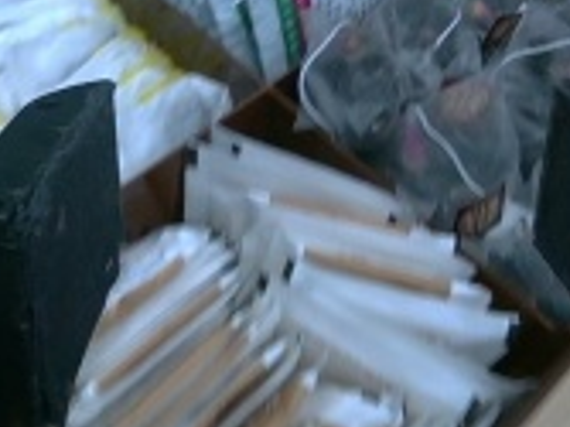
1. Which of point 230,141 and the sachets at 274,374 is at the front, depth-wise?
The sachets at 274,374
2. Could you estimate how far point 506,302 is from the camera?
Roughly 217mm
3. What's the 3D distance the sachets at 274,374 to point 390,179?
Roughly 69mm
4. depth of point 360,298
Roughly 214mm
